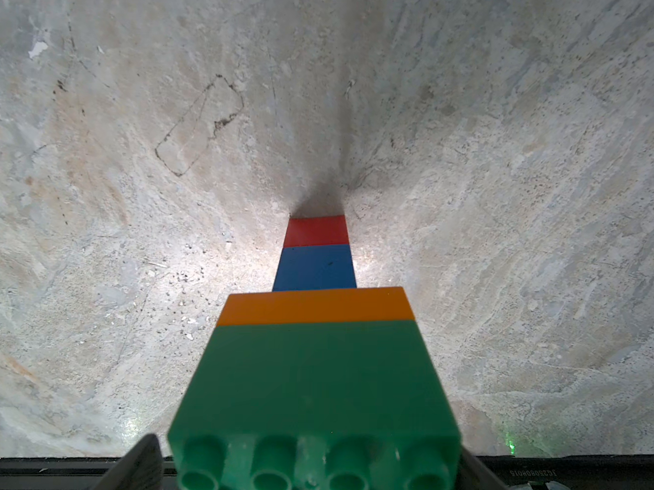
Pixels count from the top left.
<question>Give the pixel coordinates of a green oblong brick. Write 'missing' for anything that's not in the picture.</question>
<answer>[313, 382]</answer>
